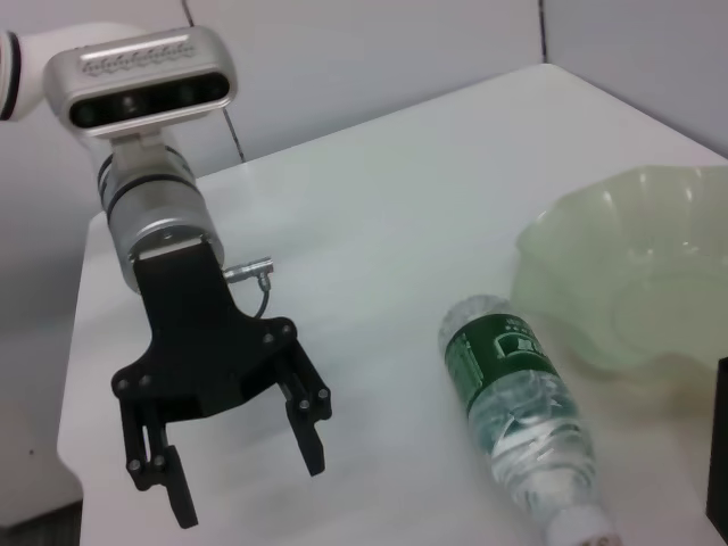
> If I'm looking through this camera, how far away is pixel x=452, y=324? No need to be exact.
Its depth is about 44 cm.
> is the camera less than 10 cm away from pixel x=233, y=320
no
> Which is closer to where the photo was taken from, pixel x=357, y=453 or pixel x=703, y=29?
Pixel x=357, y=453 is nearer.
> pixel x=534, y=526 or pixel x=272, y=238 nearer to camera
That's pixel x=534, y=526.
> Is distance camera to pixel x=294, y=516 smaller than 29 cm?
no
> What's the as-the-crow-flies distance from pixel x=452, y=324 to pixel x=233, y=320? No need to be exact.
About 15 cm, straight-line.
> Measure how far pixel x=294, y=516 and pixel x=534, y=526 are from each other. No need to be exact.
It comes to 14 cm.
